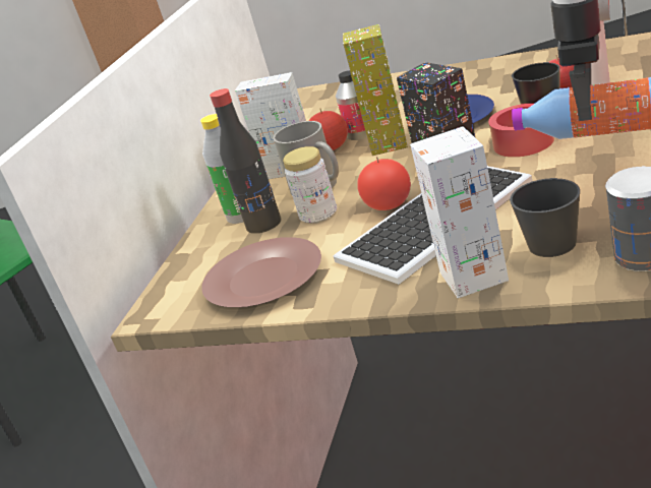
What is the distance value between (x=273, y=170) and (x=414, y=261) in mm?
468

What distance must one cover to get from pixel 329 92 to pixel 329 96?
1.01 inches

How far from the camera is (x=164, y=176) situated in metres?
1.51

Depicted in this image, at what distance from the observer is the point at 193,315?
124.2 cm

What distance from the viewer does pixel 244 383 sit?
172.4 centimetres

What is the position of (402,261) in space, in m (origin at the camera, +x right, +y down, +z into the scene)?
(0.104, 0.024, 1.188)

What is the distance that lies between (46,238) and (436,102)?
60.6cm

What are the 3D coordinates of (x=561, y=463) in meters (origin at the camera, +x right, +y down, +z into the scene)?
(0.513, 0.475, 1.887)

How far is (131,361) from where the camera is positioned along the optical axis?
4.473ft

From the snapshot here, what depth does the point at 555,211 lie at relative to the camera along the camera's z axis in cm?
108.5

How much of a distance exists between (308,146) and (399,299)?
34.7cm

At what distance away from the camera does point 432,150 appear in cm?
104.3

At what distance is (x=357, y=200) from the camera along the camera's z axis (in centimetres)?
141.8

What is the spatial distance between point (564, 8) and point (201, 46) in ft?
2.63

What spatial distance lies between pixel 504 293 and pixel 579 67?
0.30m

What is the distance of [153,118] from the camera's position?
4.893ft

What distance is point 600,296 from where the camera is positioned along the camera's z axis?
103.4 centimetres

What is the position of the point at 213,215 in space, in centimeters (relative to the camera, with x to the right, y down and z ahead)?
(-19.3, -5.0, 151.4)
